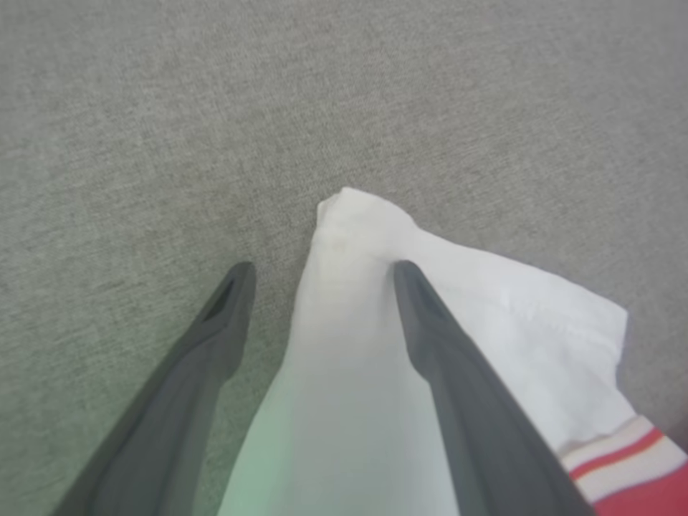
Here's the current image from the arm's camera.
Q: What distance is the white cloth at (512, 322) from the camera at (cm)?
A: 12.4
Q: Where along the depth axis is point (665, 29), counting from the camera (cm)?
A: 19.9
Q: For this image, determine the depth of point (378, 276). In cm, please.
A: 12.0
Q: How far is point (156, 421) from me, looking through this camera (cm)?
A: 6.1
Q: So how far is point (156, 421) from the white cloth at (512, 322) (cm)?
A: 11.2
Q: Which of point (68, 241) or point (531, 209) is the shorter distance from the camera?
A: point (68, 241)
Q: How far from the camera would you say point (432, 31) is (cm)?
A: 16.2
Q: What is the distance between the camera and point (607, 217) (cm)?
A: 15.8
